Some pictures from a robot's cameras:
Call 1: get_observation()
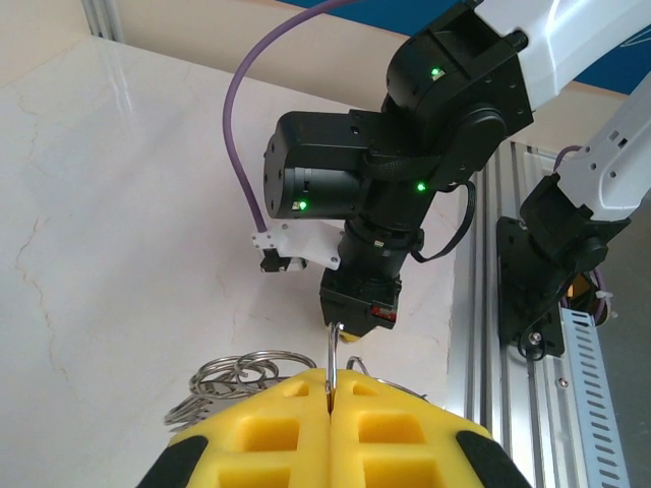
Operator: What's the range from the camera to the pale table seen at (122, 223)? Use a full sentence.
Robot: The camera sees the pale table seen at (122, 223) at a depth of 18.5 in.
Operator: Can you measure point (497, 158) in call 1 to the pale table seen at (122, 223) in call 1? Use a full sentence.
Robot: Measured in 3D, the distance from point (497, 158) in call 1 to the pale table seen at (122, 223) in call 1 is 22.6 in.
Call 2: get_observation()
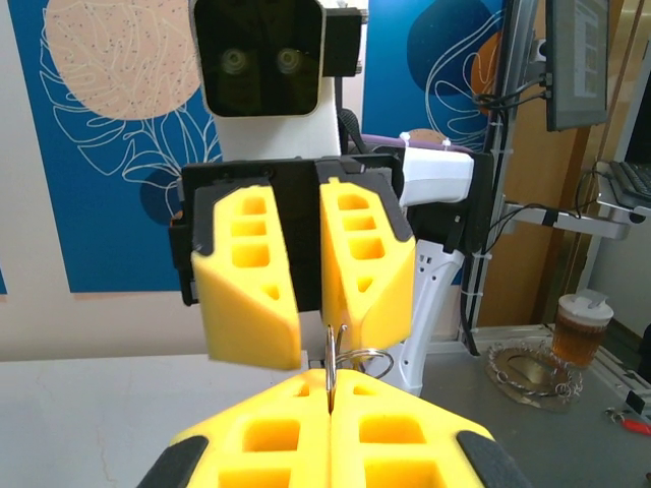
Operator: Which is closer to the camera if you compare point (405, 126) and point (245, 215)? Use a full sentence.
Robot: Of the two, point (405, 126) and point (245, 215), the one nearest the camera is point (245, 215).
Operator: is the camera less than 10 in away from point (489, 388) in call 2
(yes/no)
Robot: No.
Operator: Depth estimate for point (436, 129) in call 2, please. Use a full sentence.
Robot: The estimated depth of point (436, 129) in call 2 from the camera is 28.1 in.
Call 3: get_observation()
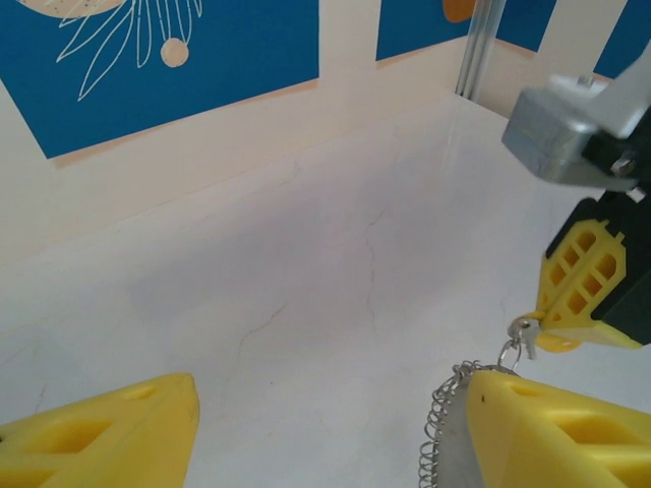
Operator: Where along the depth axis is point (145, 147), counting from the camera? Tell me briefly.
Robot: The range from the camera to point (145, 147) is 22.1 in.
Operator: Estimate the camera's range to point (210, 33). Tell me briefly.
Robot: The camera sees point (210, 33) at a depth of 20.7 in.
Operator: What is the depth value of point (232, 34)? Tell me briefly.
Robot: The scene depth at point (232, 34) is 21.4 in.
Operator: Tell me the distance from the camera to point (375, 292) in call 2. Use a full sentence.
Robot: Point (375, 292) in call 2 appears at a camera distance of 4.0 in.
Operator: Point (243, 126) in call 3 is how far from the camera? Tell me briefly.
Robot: Point (243, 126) in call 3 sits 25.1 in from the camera.
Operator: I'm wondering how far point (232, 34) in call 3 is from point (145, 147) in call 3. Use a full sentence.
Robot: From point (145, 147) in call 3 to point (232, 34) in call 3 it is 7.8 in.
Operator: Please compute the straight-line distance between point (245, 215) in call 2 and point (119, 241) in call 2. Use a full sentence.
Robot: The vector from point (245, 215) in call 2 to point (119, 241) in call 2 has a length of 27.4 in.
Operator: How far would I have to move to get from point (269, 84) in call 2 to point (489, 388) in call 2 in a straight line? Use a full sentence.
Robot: The segment joining point (269, 84) in call 2 and point (489, 388) in call 2 has a length of 29.0 in.
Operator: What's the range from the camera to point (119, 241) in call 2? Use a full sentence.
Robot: In camera coordinates, point (119, 241) in call 2 has a depth of 28.8 in.
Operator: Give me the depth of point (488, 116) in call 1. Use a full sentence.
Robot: By my estimate, point (488, 116) in call 1 is 8.8 in from the camera.
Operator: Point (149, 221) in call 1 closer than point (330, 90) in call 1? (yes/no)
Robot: Yes.
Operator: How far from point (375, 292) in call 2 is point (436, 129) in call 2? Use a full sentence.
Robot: The estimated distance from point (375, 292) in call 2 to point (436, 129) in call 2 is 26.6 in.
